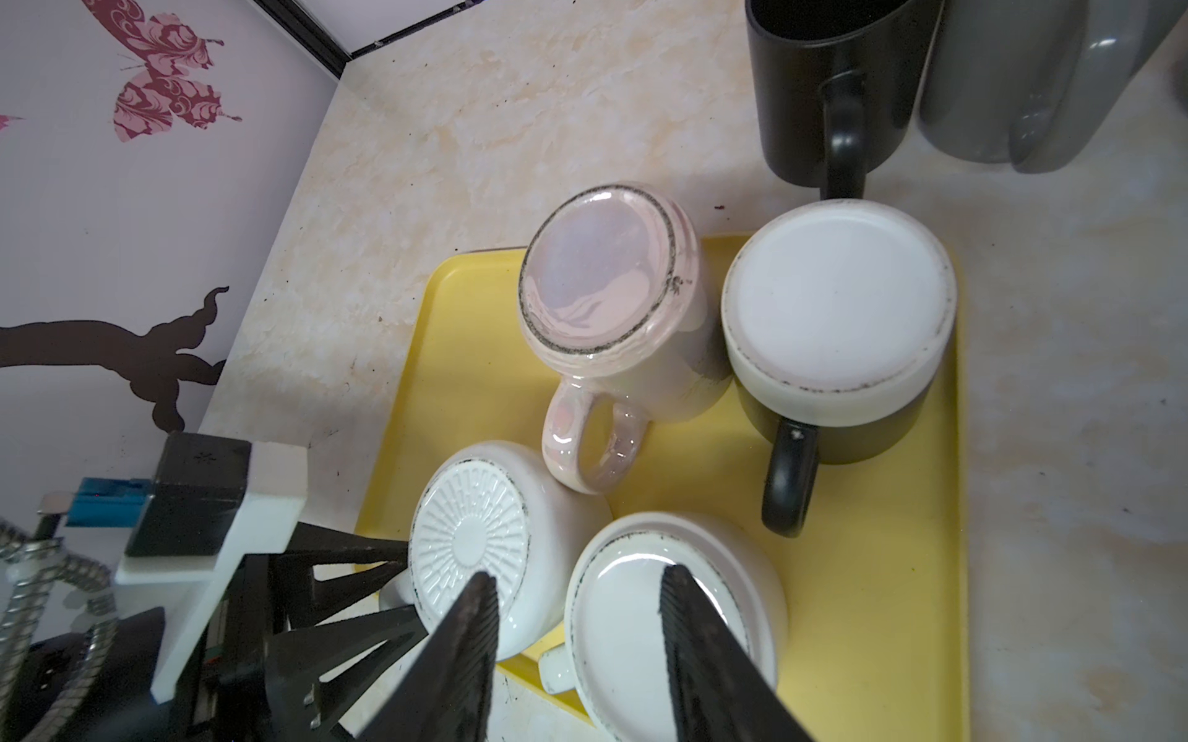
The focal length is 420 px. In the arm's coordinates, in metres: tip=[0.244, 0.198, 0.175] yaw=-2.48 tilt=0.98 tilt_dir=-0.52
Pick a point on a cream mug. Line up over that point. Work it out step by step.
Cream mug: pixel (501, 521)
Going straight down, the gripper lands at: (717, 562)
Gap right in the picture ≈ -0.077 m
Gap up in the picture ≈ 0.018 m
Picture right, in the arm's axes = (cos(yaw), sin(yaw)) = (cos(-2.48), sin(-2.48)) = (-0.789, -0.614)
Picture up, in the arm's axes = (-sin(yaw), cos(yaw)) = (0.614, -0.789)
Move = gap right * picture right + gap up * picture up = -0.077 * (-0.789, -0.614) + 0.018 * (0.614, -0.789) = (0.072, 0.033) m
Goal = tip + move = (0.244, 0.198) + (0.072, 0.033) = (0.316, 0.231) m
Length of the move = sqrt(0.072^2 + 0.033^2) = 0.079 m
Already lined up (within 0.02 m)? 0.079 >= 0.02, so no
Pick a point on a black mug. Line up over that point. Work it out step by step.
Black mug: pixel (839, 55)
Going straight down, the gripper lands at: (717, 562)
Gap right in the picture ≈ 0.097 m
Gap up in the picture ≈ 0.192 m
Picture right, in the arm's axes = (cos(yaw), sin(yaw)) = (cos(-2.48), sin(-2.48)) = (-0.789, -0.614)
Picture up, in the arm's axes = (-sin(yaw), cos(yaw)) = (0.614, -0.789)
Move = gap right * picture right + gap up * picture up = 0.097 * (-0.789, -0.614) + 0.192 * (0.614, -0.789) = (0.041, -0.211) m
Goal = tip + move = (0.244, 0.198) + (0.041, -0.211) = (0.285, -0.013) m
Length of the move = sqrt(0.041^2 + (-0.211)^2) = 0.215 m
Already lined up (within 0.02 m)? 0.215 >= 0.02, so no
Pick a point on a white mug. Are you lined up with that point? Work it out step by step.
White mug: pixel (620, 323)
Going straight down, the gripper lands at: (717, 562)
Gap right in the picture ≈ -0.001 m
Gap up in the picture ≈ 0.082 m
Picture right, in the arm's axes = (cos(yaw), sin(yaw)) = (cos(-2.48), sin(-2.48)) = (-0.789, -0.614)
Picture up, in the arm's axes = (-sin(yaw), cos(yaw)) = (0.614, -0.789)
Move = gap right * picture right + gap up * picture up = -0.001 * (-0.789, -0.614) + 0.082 * (0.614, -0.789) = (0.051, -0.064) m
Goal = tip + move = (0.244, 0.198) + (0.051, -0.064) = (0.295, 0.134) m
Length of the move = sqrt(0.051^2 + (-0.064)^2) = 0.082 m
Lined up (within 0.02 m)? 0.082 >= 0.02, so no
